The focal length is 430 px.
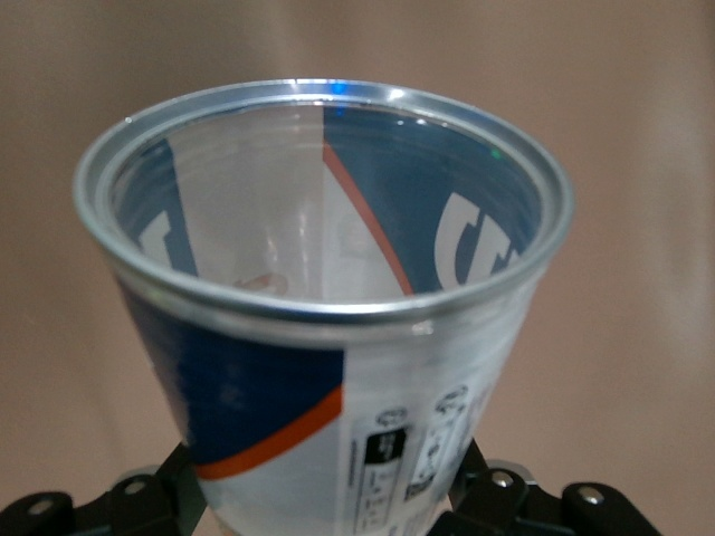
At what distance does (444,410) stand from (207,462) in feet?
0.19

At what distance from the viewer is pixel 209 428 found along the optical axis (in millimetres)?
98

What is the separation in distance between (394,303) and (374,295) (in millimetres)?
94

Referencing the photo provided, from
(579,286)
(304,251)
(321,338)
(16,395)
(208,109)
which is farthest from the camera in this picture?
(579,286)

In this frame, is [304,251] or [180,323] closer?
[180,323]

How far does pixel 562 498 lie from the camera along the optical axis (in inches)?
4.08

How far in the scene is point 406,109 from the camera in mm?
163

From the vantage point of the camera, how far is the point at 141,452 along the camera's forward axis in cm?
28.7

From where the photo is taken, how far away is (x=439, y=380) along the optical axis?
0.318 ft

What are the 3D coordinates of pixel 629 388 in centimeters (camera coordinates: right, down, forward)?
(22.7, 10.0, 36.1)

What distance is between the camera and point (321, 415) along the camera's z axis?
0.284 feet

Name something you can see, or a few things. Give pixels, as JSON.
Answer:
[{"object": "tennis can", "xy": [325, 303]}]

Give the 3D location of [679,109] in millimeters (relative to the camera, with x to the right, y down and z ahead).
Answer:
(259, -130, 347)

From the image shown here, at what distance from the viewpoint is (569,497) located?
0.329 feet

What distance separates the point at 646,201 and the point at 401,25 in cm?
24.4

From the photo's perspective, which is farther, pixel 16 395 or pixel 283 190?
pixel 16 395

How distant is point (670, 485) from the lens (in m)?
0.37

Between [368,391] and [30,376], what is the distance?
0.29 m
